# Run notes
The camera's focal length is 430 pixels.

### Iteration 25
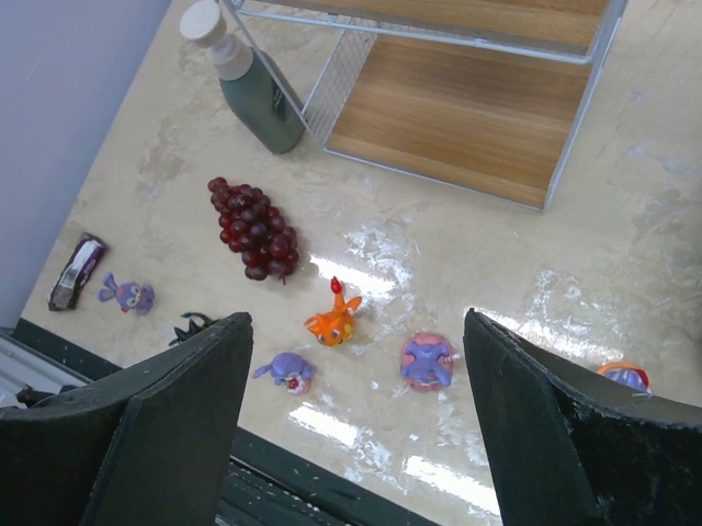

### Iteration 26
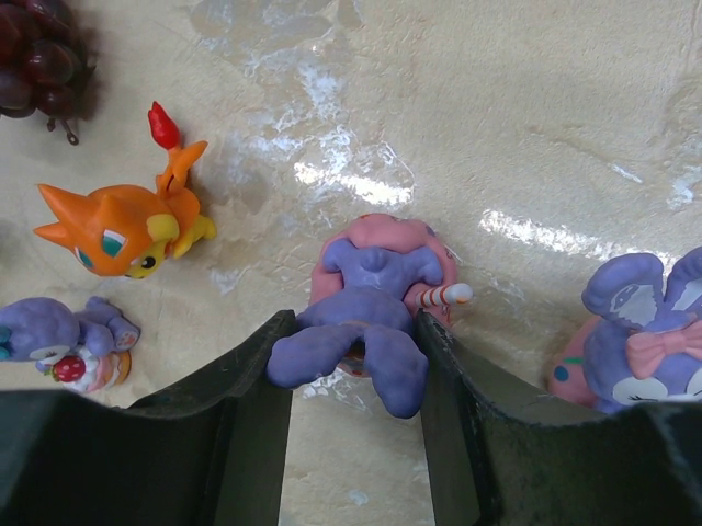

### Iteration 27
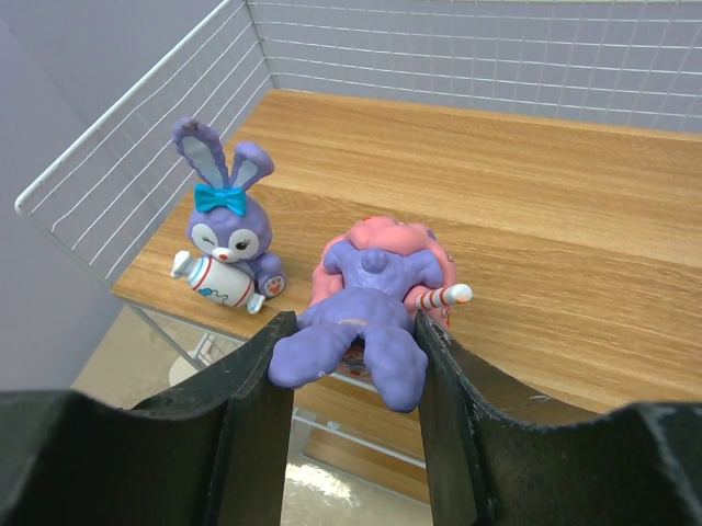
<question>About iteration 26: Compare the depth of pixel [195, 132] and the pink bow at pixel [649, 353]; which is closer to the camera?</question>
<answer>The pink bow at pixel [649, 353].</answer>
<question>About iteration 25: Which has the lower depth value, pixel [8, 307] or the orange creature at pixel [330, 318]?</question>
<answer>The orange creature at pixel [330, 318].</answer>
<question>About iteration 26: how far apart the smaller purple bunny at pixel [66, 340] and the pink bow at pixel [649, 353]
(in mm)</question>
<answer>About 221 mm.</answer>
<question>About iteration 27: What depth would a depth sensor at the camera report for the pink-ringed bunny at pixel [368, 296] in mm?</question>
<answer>About 132 mm.</answer>
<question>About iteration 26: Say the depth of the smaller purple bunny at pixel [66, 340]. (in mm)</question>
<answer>About 192 mm.</answer>
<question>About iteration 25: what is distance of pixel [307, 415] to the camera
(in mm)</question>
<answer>About 512 mm.</answer>
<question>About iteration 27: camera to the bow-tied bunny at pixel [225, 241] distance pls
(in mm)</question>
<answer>About 184 mm.</answer>
